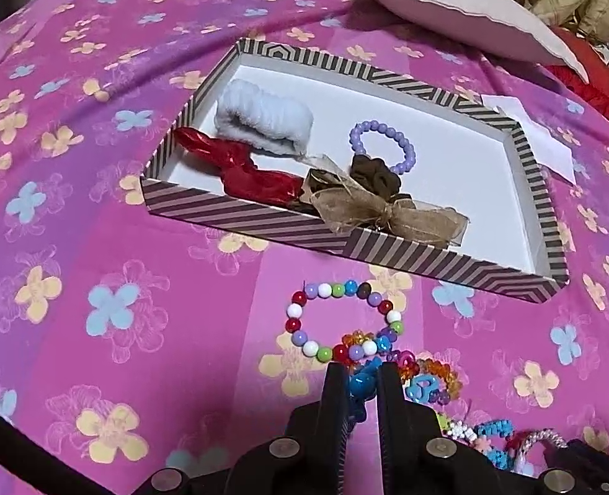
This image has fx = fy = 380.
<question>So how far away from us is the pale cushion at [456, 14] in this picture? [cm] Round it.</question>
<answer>Estimated at 47 centimeters.</answer>
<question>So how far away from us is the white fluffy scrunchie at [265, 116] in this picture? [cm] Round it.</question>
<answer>Estimated at 29 centimeters.</answer>
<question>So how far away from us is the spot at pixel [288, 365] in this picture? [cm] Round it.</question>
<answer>Estimated at 22 centimeters.</answer>
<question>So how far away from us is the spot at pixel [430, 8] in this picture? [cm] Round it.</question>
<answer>Estimated at 47 centimeters.</answer>
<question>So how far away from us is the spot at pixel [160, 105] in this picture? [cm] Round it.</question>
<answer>Estimated at 34 centimeters.</answer>
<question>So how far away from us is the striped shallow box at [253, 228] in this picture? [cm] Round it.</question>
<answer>Estimated at 26 centimeters.</answer>
